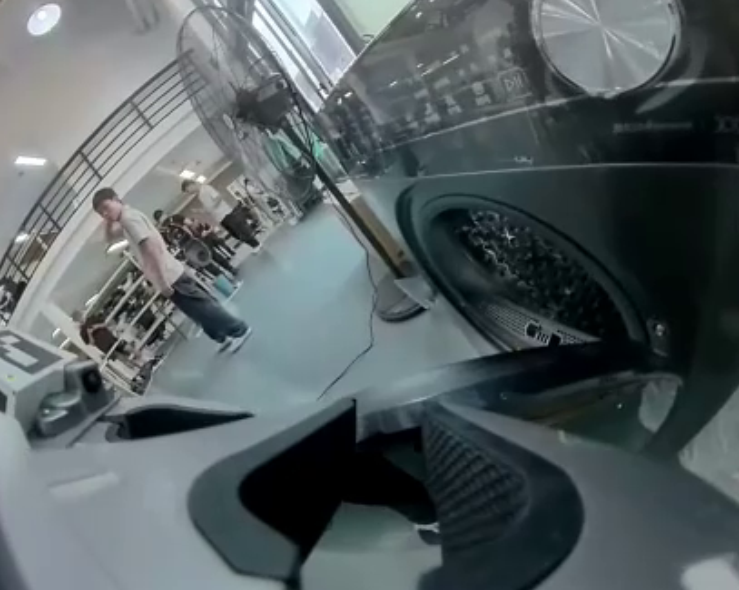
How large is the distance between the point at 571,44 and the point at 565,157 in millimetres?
73

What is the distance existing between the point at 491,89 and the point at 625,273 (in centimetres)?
17.2

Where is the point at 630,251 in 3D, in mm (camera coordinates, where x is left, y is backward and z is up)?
(-183, -143, 27)

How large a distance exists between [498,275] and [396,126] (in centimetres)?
40.4

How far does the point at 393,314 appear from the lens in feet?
4.158

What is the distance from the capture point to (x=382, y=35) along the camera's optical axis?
0.525 ft

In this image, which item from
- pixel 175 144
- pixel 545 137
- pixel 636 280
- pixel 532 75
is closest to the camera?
pixel 532 75

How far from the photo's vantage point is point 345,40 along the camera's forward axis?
1.463m

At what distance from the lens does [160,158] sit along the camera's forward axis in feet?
11.851

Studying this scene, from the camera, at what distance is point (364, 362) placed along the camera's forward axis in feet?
4.094

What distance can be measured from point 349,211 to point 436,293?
0.616m

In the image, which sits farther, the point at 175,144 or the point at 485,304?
the point at 175,144

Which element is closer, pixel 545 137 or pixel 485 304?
pixel 545 137

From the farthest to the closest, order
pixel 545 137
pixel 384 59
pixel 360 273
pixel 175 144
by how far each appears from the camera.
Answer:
1. pixel 175 144
2. pixel 360 273
3. pixel 384 59
4. pixel 545 137

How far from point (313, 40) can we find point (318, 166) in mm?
1742

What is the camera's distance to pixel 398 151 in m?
0.276

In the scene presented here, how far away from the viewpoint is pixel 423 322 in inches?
45.85

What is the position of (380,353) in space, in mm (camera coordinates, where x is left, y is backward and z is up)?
(-47, -1218, -261)

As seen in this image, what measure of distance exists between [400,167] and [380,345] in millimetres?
1022

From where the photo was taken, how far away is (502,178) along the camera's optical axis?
0.624 ft

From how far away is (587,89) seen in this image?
8.1 cm

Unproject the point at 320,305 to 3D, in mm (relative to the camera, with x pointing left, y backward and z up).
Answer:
(334, -1862, -76)

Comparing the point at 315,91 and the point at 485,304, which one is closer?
the point at 485,304
